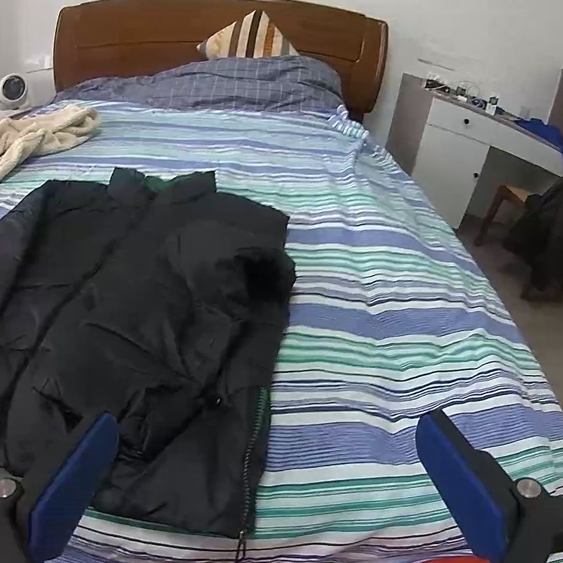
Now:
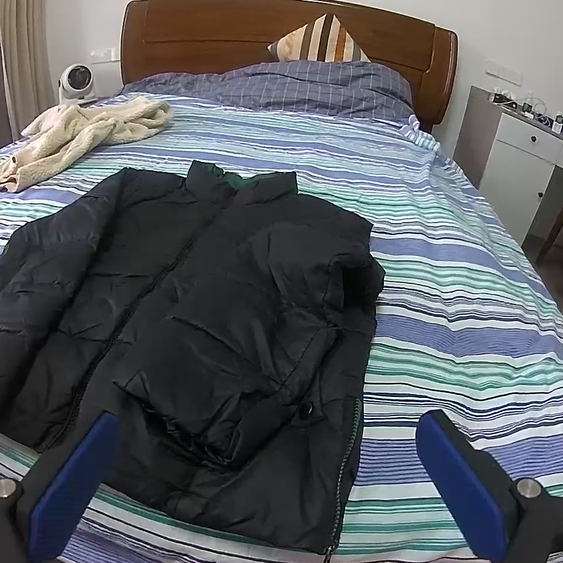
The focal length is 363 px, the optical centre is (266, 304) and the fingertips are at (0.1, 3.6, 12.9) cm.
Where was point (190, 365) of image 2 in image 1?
[103, 367]
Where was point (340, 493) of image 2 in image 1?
[248, 478]
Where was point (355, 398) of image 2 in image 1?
[260, 387]
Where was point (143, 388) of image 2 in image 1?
[57, 390]
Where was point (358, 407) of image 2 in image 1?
[263, 395]
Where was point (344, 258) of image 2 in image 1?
[246, 252]
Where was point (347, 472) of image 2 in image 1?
[255, 458]
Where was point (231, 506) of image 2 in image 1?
[146, 496]
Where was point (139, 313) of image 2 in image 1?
[59, 321]
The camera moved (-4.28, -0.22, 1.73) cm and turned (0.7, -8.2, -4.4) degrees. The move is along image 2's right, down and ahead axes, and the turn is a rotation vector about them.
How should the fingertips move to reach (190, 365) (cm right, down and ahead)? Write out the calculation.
Same point in image 1: (103, 367)
Lens distortion: too large to triangulate
Depth ≈ 28.0 cm
Right of the camera ≈ -6.0 cm
Down from the camera ≈ 4.9 cm
Offset = (right, down, depth) − fingertips = (-6.0, 4.9, 28.0) − (0.1, 3.6, 12.9) = (-6.1, 1.3, 15.1) cm
Would the fingertips close on that exact spot? no
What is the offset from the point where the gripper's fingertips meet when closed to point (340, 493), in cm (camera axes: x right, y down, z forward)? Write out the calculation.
Same point in image 1: (248, 478)
Lens distortion: too large to triangulate
Depth ≈ 24.1 cm
Right of the camera ≈ 5.6 cm
Down from the camera ≈ 14.1 cm
Offset = (right, down, depth) − fingertips = (5.6, 14.1, 24.1) − (0.1, 3.6, 12.9) = (5.5, 10.5, 11.2) cm
Would the fingertips close on that exact spot? no
